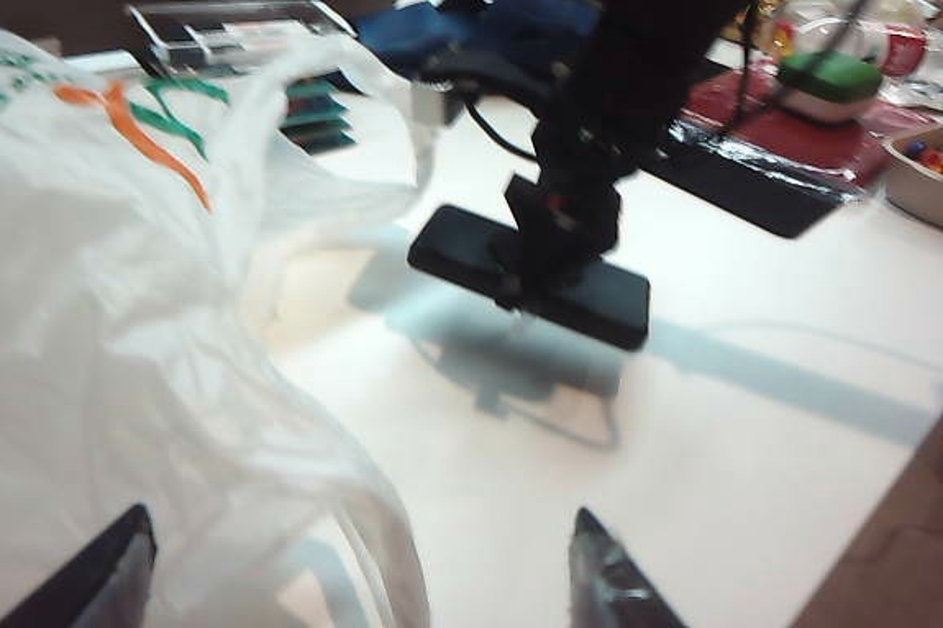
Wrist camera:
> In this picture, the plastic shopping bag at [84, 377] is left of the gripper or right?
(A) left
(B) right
A
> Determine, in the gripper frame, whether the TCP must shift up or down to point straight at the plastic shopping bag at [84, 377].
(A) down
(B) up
A
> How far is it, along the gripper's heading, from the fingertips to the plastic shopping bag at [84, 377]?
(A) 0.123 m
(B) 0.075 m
A
